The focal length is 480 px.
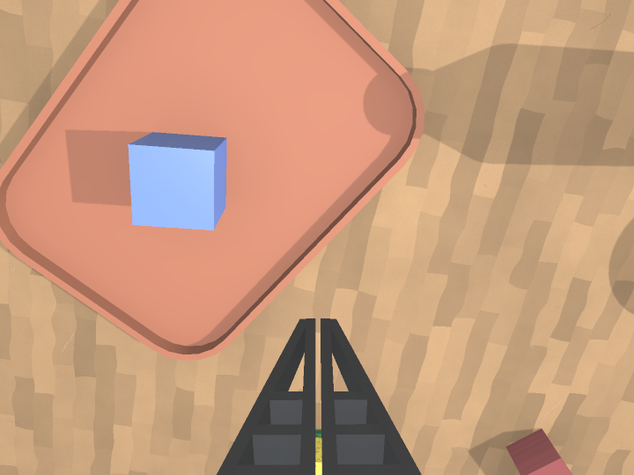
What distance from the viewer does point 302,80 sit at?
0.243m

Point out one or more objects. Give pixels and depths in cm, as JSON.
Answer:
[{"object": "tray", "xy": [285, 159], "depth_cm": 25.7}, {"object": "block", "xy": [178, 180], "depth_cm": 22.1}]

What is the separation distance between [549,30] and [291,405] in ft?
0.789

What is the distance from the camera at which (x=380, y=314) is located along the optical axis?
29.5cm

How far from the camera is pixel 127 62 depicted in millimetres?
238

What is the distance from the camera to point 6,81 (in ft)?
0.796

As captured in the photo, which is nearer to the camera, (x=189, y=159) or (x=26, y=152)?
(x=189, y=159)

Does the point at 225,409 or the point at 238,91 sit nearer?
the point at 238,91

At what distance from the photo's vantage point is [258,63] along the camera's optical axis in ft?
0.787

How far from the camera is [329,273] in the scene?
11.19 inches

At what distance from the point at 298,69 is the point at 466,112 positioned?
0.090m

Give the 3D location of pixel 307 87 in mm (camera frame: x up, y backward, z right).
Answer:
(76, -244, -5)

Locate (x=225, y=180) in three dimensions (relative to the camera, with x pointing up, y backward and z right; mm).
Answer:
(30, -259, -49)

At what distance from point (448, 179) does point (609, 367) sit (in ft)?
0.562

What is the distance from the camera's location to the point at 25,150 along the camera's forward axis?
245 mm

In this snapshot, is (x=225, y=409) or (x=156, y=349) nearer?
(x=156, y=349)

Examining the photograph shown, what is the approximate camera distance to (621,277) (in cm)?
29.0

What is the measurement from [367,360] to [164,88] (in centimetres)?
19.8
